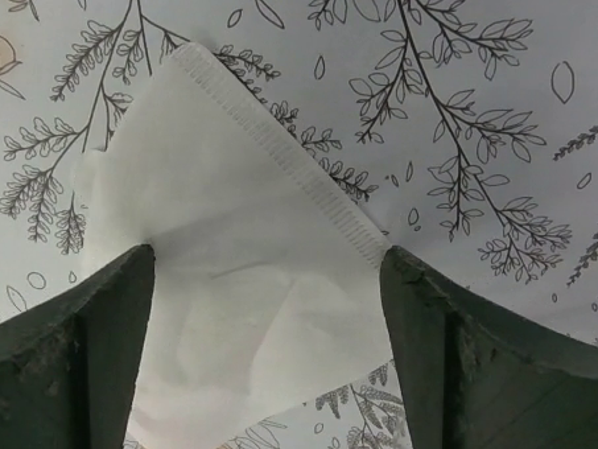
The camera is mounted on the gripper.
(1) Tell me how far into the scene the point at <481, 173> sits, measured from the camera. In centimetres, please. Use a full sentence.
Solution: In this image, the depth of the point at <481, 173> is roughly 14.1 cm.
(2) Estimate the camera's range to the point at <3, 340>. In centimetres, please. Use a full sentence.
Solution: The point at <3, 340> lies at roughly 8.3 cm from the camera.
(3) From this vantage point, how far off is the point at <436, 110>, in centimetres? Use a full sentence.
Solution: Along the camera's viewing axis, the point at <436, 110> is 13.2 cm out.
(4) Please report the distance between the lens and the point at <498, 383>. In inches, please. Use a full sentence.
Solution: The camera is separated from the point at <498, 383> by 3.0 in.
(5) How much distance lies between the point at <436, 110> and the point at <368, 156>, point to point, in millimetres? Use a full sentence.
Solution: distance from the point at <436, 110> to the point at <368, 156> is roughly 21 mm
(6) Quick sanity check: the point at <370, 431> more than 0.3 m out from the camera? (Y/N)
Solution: N.
